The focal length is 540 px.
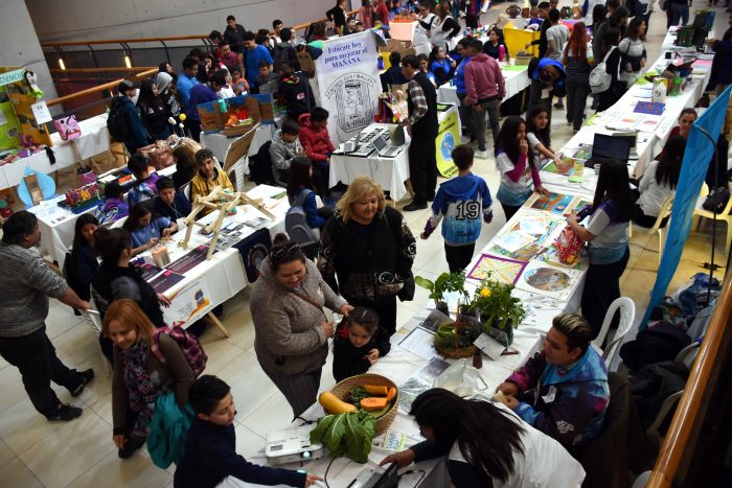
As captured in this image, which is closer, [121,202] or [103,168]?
[121,202]

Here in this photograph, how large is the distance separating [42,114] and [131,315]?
5.32 m

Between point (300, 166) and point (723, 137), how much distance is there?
3707 millimetres

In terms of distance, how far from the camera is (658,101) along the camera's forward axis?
6059 mm

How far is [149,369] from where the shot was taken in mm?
2693

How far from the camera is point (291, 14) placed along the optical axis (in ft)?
49.8

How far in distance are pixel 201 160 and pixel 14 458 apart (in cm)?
257

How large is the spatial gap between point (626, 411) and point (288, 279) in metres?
1.60

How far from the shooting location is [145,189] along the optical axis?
487cm

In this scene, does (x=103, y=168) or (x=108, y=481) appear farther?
(x=103, y=168)

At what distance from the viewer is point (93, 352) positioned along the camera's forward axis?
4.46m

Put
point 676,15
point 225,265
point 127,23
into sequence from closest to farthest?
point 225,265 < point 676,15 < point 127,23

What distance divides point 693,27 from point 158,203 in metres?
7.94

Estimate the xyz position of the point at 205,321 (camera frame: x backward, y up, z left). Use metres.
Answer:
(-4.61, -0.66, 1.37)

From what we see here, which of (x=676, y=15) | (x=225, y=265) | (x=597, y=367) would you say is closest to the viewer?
(x=597, y=367)

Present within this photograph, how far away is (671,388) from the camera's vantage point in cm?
258

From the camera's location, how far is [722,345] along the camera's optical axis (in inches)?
79.7

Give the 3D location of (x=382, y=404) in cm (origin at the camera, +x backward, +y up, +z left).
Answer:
(-244, -73, -7)

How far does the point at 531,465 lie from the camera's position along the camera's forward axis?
1.90m

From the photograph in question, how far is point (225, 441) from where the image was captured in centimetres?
219

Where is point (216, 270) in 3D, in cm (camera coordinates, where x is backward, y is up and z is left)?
(-411, -20, 114)

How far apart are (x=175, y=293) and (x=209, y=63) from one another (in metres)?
5.69
